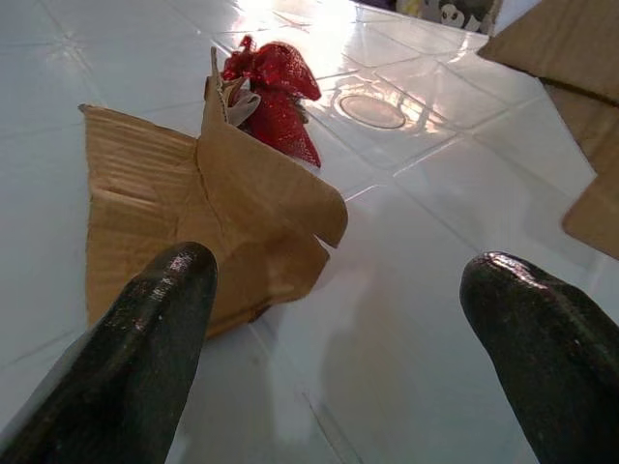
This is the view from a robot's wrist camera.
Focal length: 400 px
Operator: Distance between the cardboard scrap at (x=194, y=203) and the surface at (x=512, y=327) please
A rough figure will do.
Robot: Roughly 5 inches.
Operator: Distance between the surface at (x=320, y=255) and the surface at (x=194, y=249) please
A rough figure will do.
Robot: Roughly 2 inches.
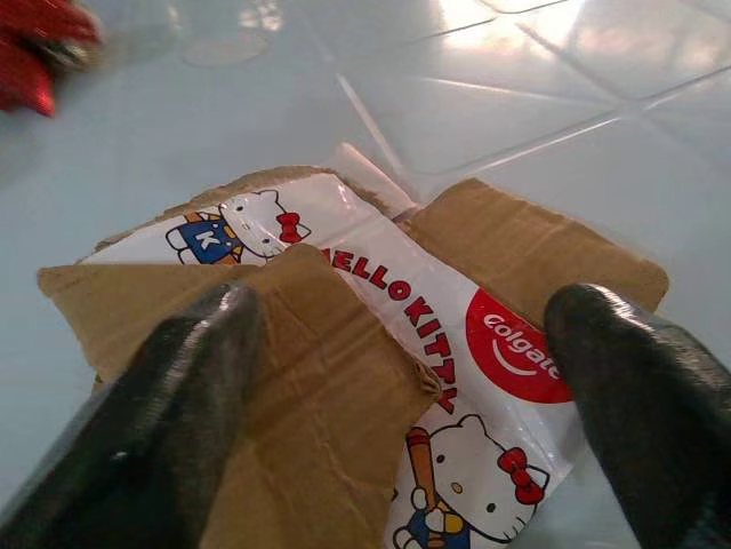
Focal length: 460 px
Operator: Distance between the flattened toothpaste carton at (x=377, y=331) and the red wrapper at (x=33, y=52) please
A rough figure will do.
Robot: Roughly 9 inches.
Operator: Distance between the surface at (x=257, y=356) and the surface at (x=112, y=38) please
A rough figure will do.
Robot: Roughly 11 inches.
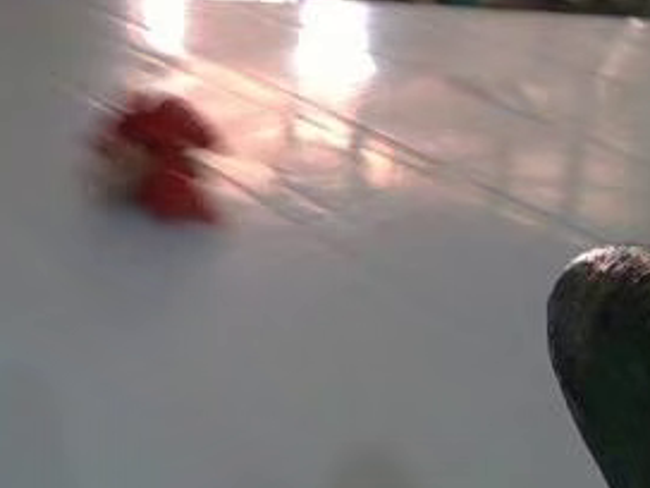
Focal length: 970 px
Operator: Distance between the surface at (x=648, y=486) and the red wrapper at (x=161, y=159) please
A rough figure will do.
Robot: Roughly 13 inches.
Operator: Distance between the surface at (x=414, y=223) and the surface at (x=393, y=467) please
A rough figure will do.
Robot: Roughly 7 inches.
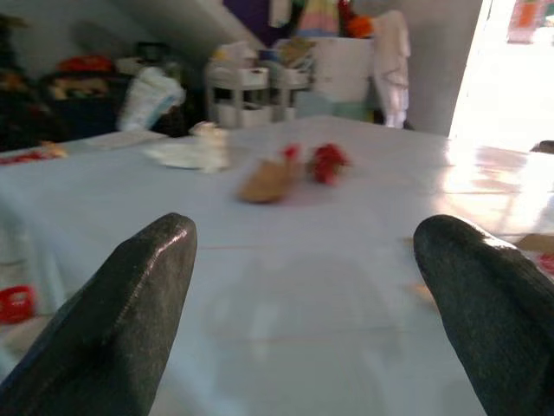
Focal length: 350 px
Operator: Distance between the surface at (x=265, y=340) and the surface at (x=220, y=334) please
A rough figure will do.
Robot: Roughly 1 inch.
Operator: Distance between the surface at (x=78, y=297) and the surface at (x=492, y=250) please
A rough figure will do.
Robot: Roughly 3 inches.
